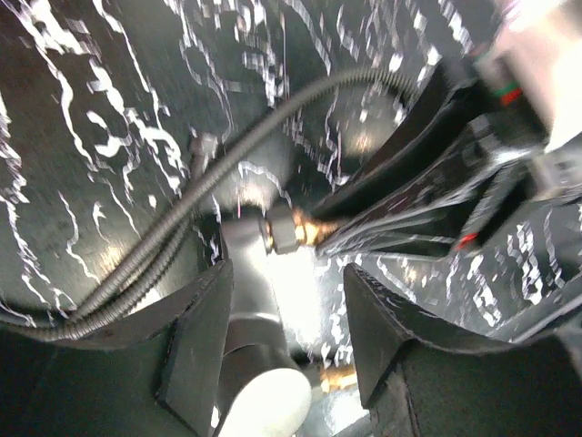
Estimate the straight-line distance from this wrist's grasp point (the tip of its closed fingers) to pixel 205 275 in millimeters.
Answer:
40

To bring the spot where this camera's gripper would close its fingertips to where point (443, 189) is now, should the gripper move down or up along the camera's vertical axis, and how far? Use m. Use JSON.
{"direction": "up", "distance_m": 0.034}

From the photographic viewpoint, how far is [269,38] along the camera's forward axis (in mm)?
282

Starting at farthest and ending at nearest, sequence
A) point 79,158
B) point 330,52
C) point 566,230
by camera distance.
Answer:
1. point 566,230
2. point 330,52
3. point 79,158

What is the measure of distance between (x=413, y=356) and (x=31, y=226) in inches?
10.69

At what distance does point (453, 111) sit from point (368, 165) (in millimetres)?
54

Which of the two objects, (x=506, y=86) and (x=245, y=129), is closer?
(x=506, y=86)

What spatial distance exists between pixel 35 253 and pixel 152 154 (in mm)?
107

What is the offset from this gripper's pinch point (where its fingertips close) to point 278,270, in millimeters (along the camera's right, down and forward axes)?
(-9, 22, 150)

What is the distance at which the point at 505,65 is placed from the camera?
14.2 cm

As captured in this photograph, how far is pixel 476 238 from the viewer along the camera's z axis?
20.3 cm

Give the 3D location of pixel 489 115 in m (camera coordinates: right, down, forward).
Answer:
(0.082, -0.044, 0.147)

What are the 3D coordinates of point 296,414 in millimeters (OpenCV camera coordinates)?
(3, 109, 199)

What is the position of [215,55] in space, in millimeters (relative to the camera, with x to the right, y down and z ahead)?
(-59, -127, 271)

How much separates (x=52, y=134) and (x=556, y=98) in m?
0.29

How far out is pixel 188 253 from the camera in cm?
27.7

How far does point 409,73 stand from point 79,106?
272 mm

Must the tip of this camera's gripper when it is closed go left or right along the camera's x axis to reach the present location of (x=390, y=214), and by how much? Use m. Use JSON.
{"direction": "right", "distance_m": 0.054}

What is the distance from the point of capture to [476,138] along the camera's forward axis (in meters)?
0.14

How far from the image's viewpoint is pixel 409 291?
33.8cm

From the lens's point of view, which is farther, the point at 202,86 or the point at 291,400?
the point at 202,86

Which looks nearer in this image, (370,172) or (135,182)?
(370,172)

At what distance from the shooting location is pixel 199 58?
0.27 metres

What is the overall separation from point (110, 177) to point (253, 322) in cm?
14.8

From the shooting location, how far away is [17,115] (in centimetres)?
23.7

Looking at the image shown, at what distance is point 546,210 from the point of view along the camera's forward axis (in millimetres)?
381

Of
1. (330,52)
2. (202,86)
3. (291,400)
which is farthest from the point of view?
(330,52)
